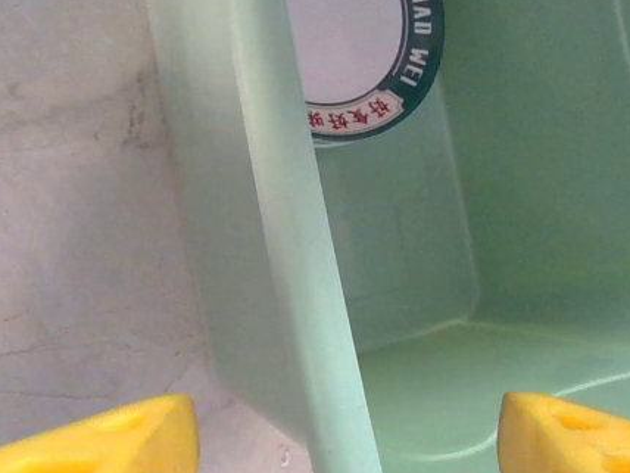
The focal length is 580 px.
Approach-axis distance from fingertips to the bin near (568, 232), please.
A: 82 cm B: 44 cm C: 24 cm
C: 24 cm
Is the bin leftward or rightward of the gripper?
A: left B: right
B: right
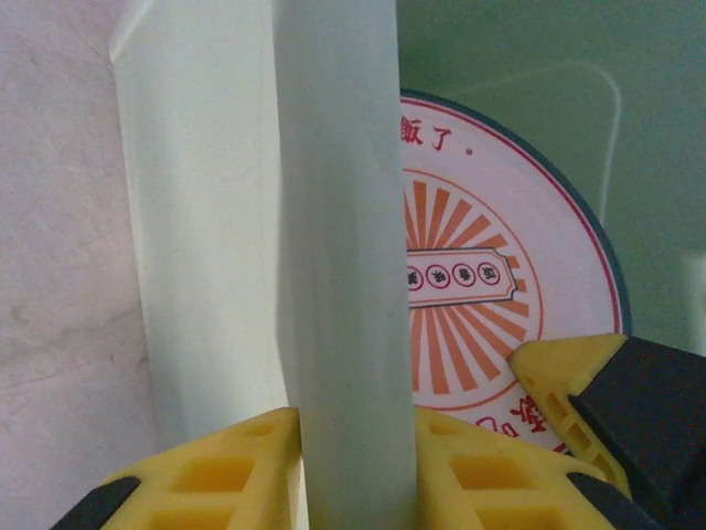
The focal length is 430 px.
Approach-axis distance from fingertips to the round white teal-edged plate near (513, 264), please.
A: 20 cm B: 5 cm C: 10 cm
C: 10 cm
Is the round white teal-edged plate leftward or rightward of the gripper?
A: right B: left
A: right
